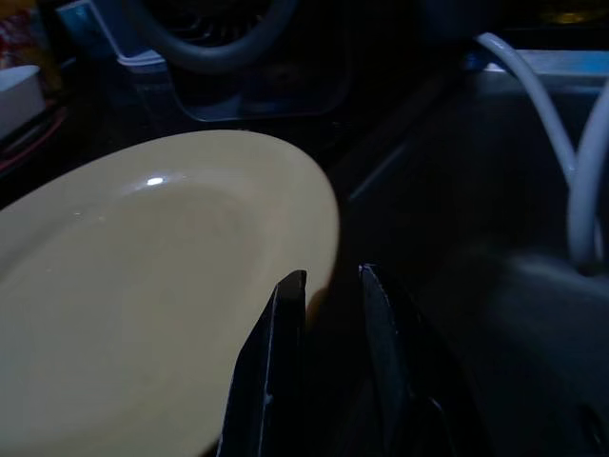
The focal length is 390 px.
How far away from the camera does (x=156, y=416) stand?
112 mm

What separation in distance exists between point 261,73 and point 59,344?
0.206 metres

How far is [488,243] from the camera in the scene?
0.373m

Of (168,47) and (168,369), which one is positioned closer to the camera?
(168,369)

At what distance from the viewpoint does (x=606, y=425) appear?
28.9 cm

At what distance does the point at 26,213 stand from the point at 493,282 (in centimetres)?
38.5

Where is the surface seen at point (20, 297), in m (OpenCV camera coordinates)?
(-0.131, 0.036, 0.177)

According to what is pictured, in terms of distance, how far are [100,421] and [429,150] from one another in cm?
27.6

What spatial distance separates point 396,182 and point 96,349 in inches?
8.41

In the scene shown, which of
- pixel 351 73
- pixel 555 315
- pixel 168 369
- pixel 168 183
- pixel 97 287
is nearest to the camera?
pixel 168 369

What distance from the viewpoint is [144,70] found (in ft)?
1.644

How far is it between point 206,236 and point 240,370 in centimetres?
11.2

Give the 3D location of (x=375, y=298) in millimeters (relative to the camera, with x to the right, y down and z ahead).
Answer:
(17, 18, 91)

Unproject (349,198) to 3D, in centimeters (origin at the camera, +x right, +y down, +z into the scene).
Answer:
(2.9, -1.4, 24.1)

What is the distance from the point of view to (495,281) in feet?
1.240

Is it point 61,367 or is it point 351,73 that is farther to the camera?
point 351,73

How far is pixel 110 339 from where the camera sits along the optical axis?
0.144m

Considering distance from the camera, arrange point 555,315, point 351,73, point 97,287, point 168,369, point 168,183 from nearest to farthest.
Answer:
1. point 168,369
2. point 97,287
3. point 168,183
4. point 351,73
5. point 555,315

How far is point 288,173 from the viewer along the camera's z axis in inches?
7.08

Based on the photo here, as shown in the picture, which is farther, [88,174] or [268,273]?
[88,174]

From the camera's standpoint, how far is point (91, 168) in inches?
8.86

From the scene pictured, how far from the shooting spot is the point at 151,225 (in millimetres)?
197

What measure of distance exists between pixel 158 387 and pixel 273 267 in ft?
0.184
